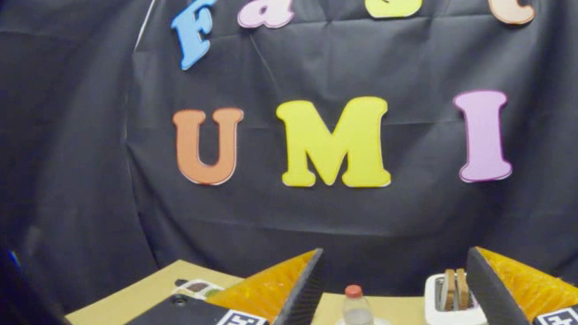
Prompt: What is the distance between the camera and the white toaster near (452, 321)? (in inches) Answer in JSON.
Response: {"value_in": 13.7}

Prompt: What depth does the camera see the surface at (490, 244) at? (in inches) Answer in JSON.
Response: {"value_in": 25.1}

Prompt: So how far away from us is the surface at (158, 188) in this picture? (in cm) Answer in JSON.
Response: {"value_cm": 111.7}

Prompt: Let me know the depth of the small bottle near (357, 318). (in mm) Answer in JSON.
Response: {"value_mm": 451}

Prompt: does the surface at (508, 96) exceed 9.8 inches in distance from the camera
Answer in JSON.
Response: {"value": true}

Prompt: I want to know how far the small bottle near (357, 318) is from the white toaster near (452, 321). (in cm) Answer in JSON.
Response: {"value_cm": 17.2}

